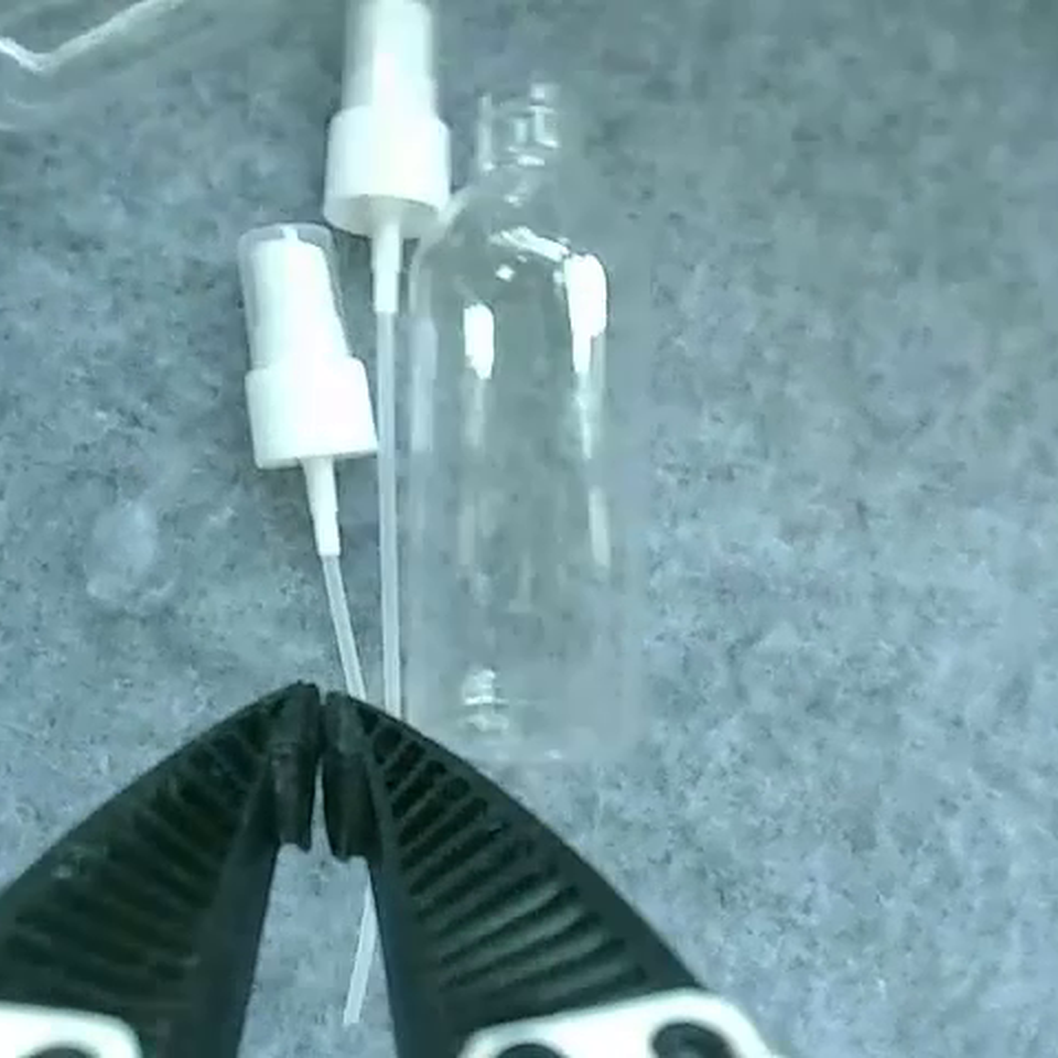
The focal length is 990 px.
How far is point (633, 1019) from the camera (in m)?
0.075
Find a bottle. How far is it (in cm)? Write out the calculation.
Location: (527, 386)
Edge pixels: (519, 764), (533, 85)
Span in the image = √((533 - 519)² + (764 - 85)²) = 679 px
True span ≈ 13.4 cm
Depth = focal length × true span / span in the image = 990 × 13.4 / 679 = 19.5 cm
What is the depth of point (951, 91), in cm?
20.1
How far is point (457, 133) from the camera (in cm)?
19.5
